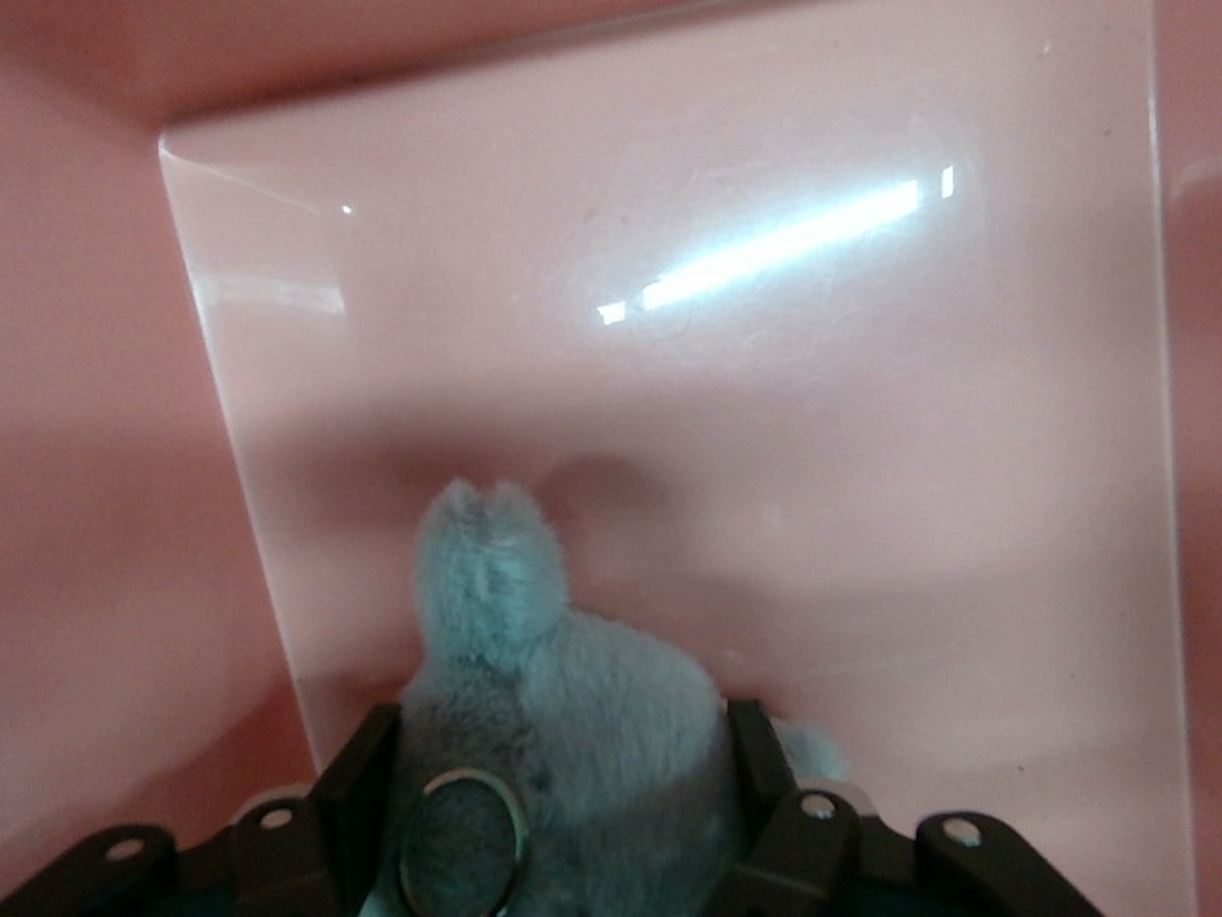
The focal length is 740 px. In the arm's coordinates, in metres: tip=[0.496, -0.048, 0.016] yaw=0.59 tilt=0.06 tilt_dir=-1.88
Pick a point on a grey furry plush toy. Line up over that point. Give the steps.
Grey furry plush toy: pixel (552, 688)
Spot straight below the gripper: (566, 730)
Offset right in the picture ~ 0.001 m
Offset up in the picture ~ 0.022 m
Picture right, in the arm's axes = (cos(yaw), sin(yaw)) = (cos(0.59), sin(0.59)) = (0.831, 0.556)
Picture up, in the arm's axes = (-sin(yaw), cos(yaw)) = (-0.556, 0.831)
Move = offset right * picture right + offset up * picture up = 0.001 * (0.831, 0.556) + 0.022 * (-0.556, 0.831) = (-0.011, 0.019) m
Goal = tip + move = (0.496, -0.048) + (-0.011, 0.019) = (0.485, -0.029) m
Length of the move = sqrt((-0.011)**2 + 0.019**2) = 0.022 m
Lined up before moving (within 0.02 m)? 0.022 >= 0.02, so no
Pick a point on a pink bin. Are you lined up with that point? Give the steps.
Pink bin: pixel (802, 383)
Spot straight below the gripper: (566, 730)
Offset right in the picture ~ 0.053 m
Offset up in the picture ~ 0.076 m
Picture right, in the arm's axes = (cos(yaw), sin(yaw)) = (cos(0.59), sin(0.59)) = (0.831, 0.556)
Picture up, in the arm's axes = (-sin(yaw), cos(yaw)) = (-0.556, 0.831)
Move = offset right * picture right + offset up * picture up = 0.053 * (0.831, 0.556) + 0.076 * (-0.556, 0.831) = (0.002, 0.093) m
Goal = tip + move = (0.496, -0.048) + (0.002, 0.093) = (0.498, 0.045) m
Length of the move = sqrt(0.002**2 + 0.093**2) = 0.093 m
Lined up (within 0.02 m)? 0.093 >= 0.02, so no
